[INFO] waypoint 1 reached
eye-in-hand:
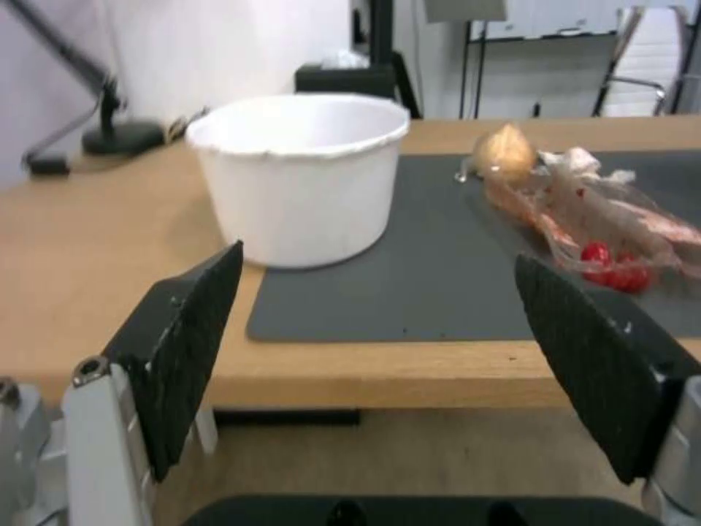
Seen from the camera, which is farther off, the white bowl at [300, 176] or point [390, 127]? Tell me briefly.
I'd go with point [390, 127].
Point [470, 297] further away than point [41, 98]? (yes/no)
No.
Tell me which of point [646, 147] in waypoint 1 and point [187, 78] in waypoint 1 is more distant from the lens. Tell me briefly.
point [187, 78] in waypoint 1
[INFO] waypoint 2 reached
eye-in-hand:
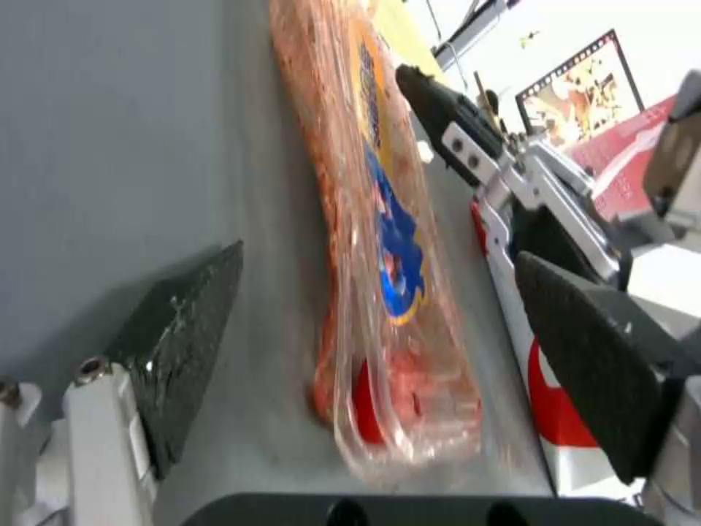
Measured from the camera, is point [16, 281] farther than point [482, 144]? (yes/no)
No.
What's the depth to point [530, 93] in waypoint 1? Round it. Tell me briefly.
288 centimetres or so.
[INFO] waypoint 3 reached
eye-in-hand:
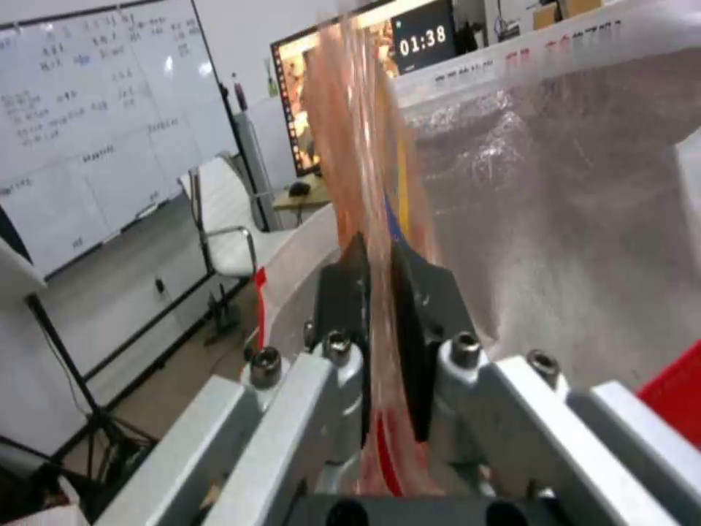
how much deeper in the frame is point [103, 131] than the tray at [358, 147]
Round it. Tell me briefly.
Point [103, 131] is 207 centimetres farther back.
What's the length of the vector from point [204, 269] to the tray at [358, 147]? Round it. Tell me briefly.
About 309 centimetres.
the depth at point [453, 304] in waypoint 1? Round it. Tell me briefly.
The camera is 30 centimetres from point [453, 304] in waypoint 1.
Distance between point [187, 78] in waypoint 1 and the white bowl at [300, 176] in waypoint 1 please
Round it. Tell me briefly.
About 67 centimetres.
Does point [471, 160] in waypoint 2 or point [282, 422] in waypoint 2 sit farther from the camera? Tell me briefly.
I'd go with point [471, 160] in waypoint 2.
